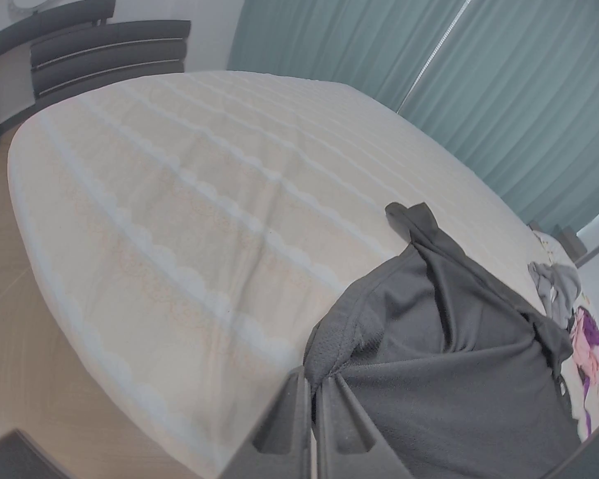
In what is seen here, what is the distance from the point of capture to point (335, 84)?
0.977 metres

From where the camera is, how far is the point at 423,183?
0.416 metres

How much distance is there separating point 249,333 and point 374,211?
21.3 centimetres

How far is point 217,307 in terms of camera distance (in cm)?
13.5

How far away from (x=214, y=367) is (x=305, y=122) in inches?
16.42

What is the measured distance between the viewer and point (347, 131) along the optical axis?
44.4 centimetres

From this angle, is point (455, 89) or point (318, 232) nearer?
point (318, 232)

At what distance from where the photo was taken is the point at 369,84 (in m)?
1.295

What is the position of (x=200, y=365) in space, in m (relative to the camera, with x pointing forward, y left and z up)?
(0.109, 0.061, -0.074)

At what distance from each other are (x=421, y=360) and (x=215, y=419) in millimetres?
152

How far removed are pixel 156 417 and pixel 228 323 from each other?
75mm

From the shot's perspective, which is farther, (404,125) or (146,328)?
(404,125)

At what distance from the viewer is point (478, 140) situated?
108.7 cm

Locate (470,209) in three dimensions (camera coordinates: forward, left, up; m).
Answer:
(0.460, -0.445, 0.090)

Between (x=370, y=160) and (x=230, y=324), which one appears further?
(x=370, y=160)

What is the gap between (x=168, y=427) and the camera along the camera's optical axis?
0.276ft

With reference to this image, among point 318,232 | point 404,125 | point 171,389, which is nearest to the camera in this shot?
point 171,389

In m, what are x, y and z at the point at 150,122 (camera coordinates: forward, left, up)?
(0.244, 0.205, 0.164)

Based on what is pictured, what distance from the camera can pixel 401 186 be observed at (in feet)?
1.163

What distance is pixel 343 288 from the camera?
6.95 inches

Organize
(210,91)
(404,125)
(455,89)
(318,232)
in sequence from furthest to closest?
(455,89)
(404,125)
(210,91)
(318,232)

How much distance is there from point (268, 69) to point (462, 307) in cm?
216.8

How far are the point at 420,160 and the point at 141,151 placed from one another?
2.043 feet
